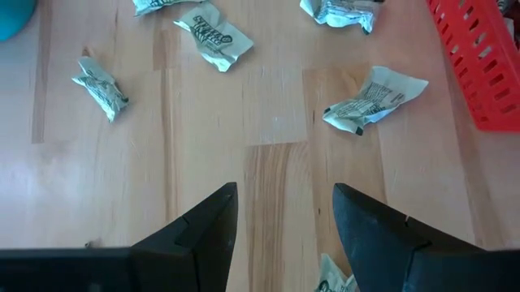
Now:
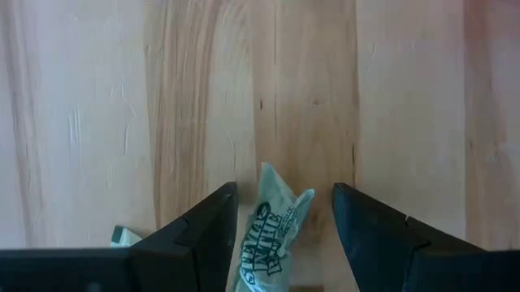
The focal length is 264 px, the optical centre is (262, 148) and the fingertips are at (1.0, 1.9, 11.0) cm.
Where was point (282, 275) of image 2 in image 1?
out of view
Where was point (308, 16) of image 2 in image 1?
[348, 151]
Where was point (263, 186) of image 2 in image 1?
[323, 270]
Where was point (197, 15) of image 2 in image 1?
[276, 153]
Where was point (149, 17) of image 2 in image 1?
[247, 156]
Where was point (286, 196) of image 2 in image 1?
[339, 277]
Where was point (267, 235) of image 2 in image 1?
out of view
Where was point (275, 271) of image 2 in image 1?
out of view
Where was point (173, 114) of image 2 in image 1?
[261, 216]
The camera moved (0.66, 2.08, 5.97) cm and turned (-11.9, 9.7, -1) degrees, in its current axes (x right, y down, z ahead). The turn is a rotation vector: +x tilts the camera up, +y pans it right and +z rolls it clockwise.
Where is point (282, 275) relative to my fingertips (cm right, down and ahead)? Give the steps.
Same point in image 1: out of view, so can't triangulate
Depth ≈ 10.1 cm
Right of the camera = (x - centre x) × depth / focal length = (282 - 262) × 10.1 / 264 = 0.8 cm
Down from the camera = (y - centre y) × depth / focal length = (275 - 148) × 10.1 / 264 = 4.9 cm
From the fingertips = (right, down, depth) - fingertips = (0.8, 4.9, 10.1) - (1.0, 1.9, 11.0) = (-0.2, 3.0, -0.9) cm
Is that point where the fingertips would close? no
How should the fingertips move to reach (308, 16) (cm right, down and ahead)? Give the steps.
Same point in image 1: (348, 151)
Lens distortion: small
With the camera's turn undone = (348, 151) rotated by (11.9, -9.7, 1) degrees = (302, 97)
Shift in y = 97 - 16 = 81 px
Pixels from centre = 97 - 148 = -51 px
Depth = (focal length × move down - pixels from centre × move ahead) / shift = (264 × 2.08 - (-51) × 5.97) / 81 = (549.12 - (-304.47)) / 81 = 853.59 / 81 = 10.5 cm
Right of the camera = (x - centre x) × depth / focal length = (308 - 262) × 10.5 / 264 = 1.8 cm
Down from the camera = (y - centre y) × depth / focal length = (16 - 148) × 10.5 / 264 = -5.2 cm
From the fingertips = (right, down, depth) - fingertips = (1.8, -5.2, 10.5) - (1.0, 1.9, 11.0) = (0.8, -7.1, -0.5) cm
Is that point where the fingertips would close? no
